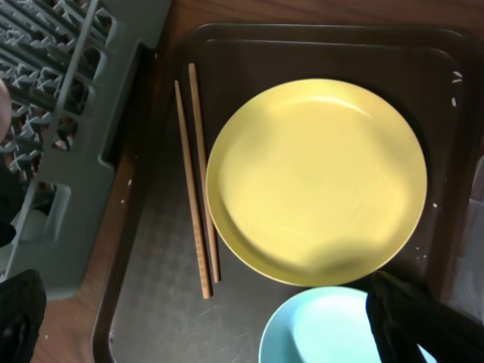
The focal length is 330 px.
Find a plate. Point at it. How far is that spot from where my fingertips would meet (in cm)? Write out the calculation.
Where the fingertips would meet: at (201, 300), depth: about 9.5 cm
Plate: at (318, 166), depth: about 30.5 cm
Ahead = object depth - fingertip depth = 30.5 - 9.5 = 21.0 cm
Right of the fingertips: about 10.9 cm
Down from the fingertips: about -4.7 cm
Distance = sqrt(ahead^2 + right^2 + down^2) = sqrt(21.0^2 + 10.9^2 + (-4.7)^2) = 24.1 cm
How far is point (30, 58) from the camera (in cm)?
44.3
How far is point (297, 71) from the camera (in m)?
0.332
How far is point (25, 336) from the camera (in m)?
0.087
